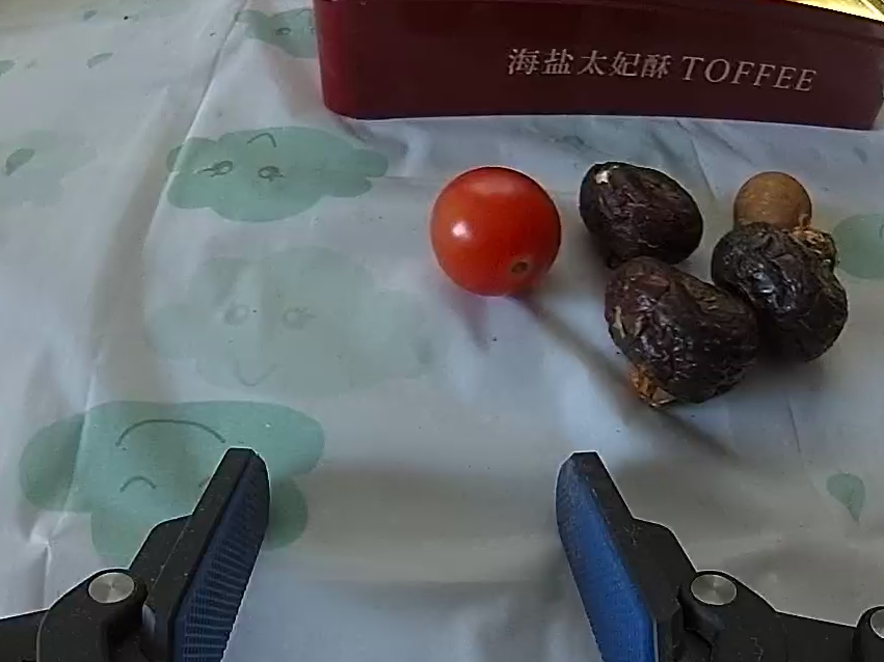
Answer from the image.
Prompt: Can I get the width of the tomato, in cm?
Response: 3.1 centimetres

Prompt: The tomato — depth, in cm?
Response: 14.0 centimetres

